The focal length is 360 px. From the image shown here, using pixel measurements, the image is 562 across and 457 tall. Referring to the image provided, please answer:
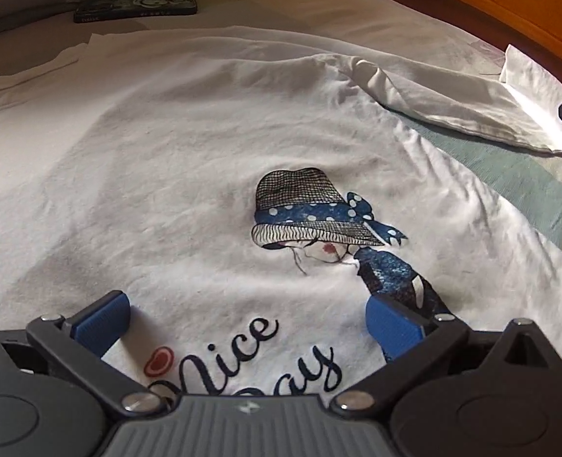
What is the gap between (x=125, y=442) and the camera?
48mm

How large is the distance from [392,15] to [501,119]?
0.289 meters

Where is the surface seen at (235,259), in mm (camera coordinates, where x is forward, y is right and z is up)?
(169, -21, -14)

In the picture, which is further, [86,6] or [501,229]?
[86,6]

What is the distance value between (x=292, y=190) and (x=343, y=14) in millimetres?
366

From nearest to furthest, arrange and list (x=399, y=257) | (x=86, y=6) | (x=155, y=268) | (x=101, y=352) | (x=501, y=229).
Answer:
(x=101, y=352)
(x=155, y=268)
(x=399, y=257)
(x=501, y=229)
(x=86, y=6)

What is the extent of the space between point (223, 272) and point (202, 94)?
0.472 ft

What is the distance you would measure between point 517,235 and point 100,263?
0.245 meters

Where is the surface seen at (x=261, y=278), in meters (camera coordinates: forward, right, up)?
(0.164, -0.009, -0.023)

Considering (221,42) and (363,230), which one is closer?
(363,230)

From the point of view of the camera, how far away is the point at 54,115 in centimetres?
21.4

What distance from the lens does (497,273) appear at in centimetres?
18.7

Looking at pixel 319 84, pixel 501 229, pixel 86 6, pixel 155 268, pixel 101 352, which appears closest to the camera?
pixel 101 352

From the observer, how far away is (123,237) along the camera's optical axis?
0.535ft

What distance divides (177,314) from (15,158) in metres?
0.152

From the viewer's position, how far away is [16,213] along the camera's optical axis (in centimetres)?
15.7

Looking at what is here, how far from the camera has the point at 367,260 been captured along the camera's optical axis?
0.180 metres

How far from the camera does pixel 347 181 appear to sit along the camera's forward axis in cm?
21.5

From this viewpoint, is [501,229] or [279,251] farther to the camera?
[501,229]

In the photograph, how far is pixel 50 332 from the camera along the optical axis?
0.079 m

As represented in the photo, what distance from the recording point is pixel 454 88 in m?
0.297

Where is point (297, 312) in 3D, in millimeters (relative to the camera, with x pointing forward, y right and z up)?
(156, 7, -36)

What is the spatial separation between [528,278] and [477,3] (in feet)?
1.739
